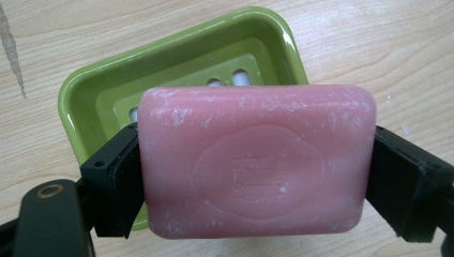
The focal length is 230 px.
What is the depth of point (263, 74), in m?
0.14
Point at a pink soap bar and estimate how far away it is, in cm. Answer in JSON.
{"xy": [256, 152], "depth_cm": 6.9}
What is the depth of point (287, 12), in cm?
15.0
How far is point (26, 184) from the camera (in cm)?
16.2
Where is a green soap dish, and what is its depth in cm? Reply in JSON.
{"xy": [243, 43], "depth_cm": 13.8}
